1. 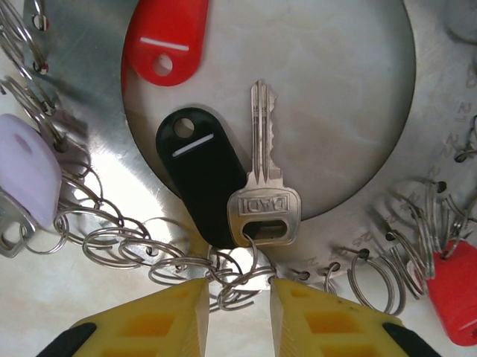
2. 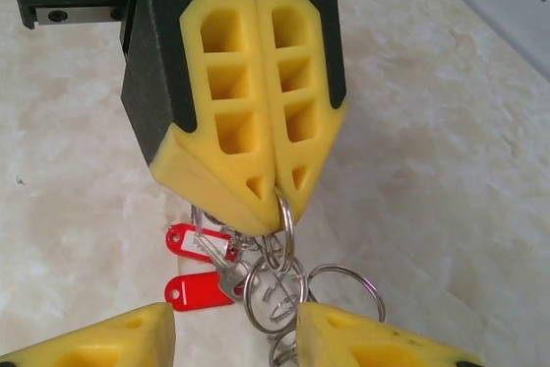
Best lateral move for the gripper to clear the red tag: right.
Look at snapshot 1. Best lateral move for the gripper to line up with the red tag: left.
